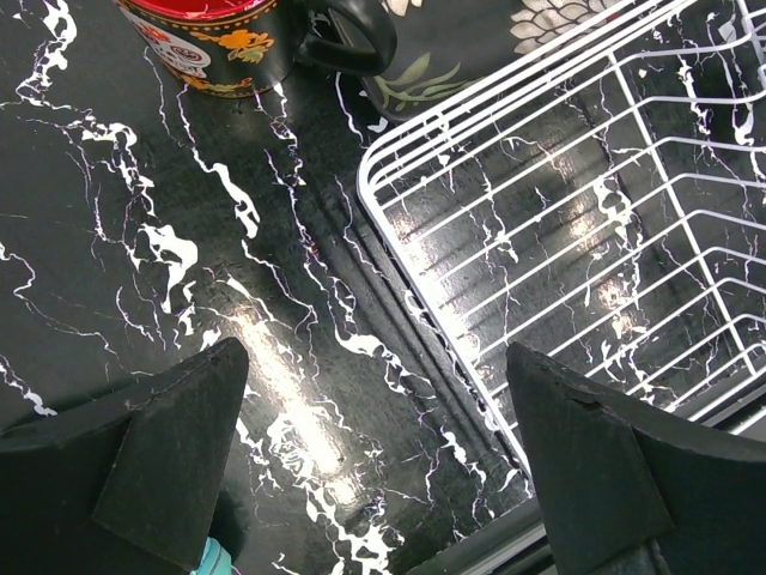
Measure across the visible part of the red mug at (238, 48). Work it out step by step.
Real size ≈ 12.5 cm
Edges: (152, 48), (395, 48)
Size in pixels = 395 - 152 = 243 px
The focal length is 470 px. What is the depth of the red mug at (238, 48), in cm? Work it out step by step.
Depth = focal length * real size / size in pixels = 470 * 12.5 / 243 = 24.2 cm
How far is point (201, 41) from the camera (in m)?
0.212
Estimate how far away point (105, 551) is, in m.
0.073
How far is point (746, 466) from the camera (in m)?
0.055
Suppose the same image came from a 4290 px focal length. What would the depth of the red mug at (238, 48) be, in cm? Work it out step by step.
Depth = focal length * real size / size in pixels = 4290 * 12.5 / 243 = 220.7 cm
